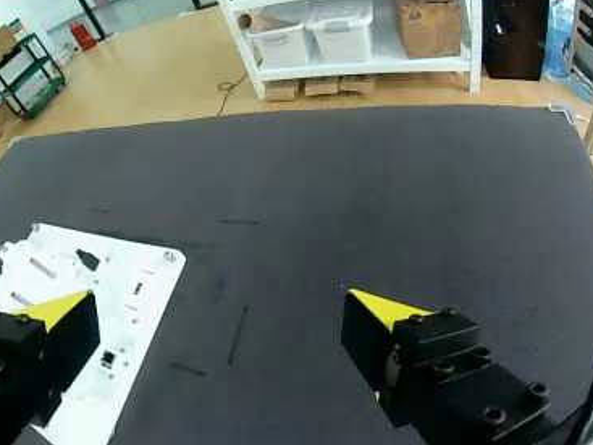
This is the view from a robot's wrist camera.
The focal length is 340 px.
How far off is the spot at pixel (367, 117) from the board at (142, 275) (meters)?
0.327 metres.
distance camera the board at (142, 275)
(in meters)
0.339 metres.
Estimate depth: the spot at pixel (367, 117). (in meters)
0.414 metres.
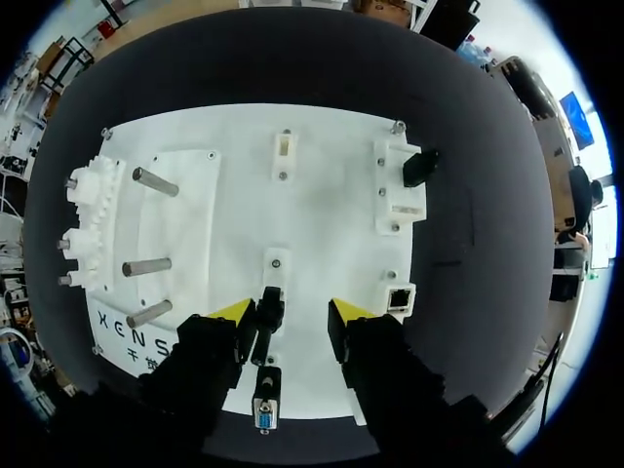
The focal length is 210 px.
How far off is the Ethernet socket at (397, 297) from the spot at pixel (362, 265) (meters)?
0.032 metres.
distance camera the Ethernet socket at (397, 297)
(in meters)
0.113 metres.
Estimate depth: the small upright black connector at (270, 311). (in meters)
0.090 metres.
